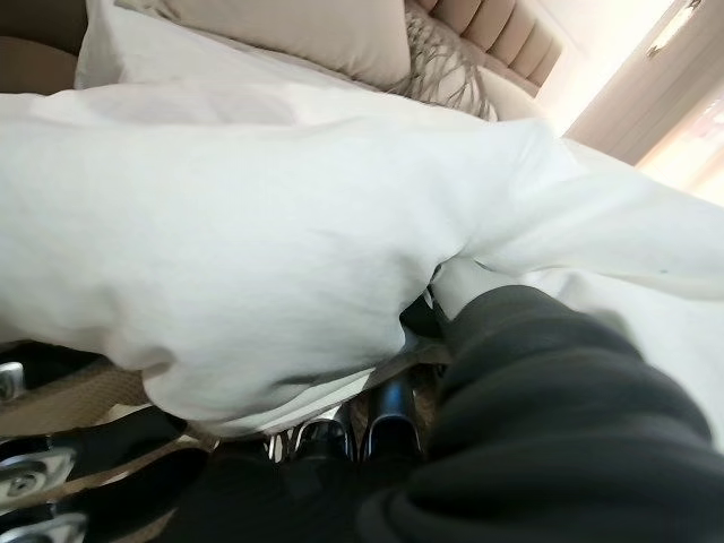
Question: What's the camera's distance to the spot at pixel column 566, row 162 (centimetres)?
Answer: 8.9 centimetres or so.

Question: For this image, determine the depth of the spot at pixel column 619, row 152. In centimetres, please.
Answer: About 225.0 centimetres.

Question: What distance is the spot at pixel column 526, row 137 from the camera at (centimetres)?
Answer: Roughly 8.6 centimetres from the viewpoint.

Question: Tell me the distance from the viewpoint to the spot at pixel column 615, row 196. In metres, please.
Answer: Close to 0.087 metres.

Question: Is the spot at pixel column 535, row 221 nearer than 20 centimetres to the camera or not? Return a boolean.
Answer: True

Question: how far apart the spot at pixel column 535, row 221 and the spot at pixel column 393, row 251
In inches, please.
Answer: About 1.5 inches, straight-line.

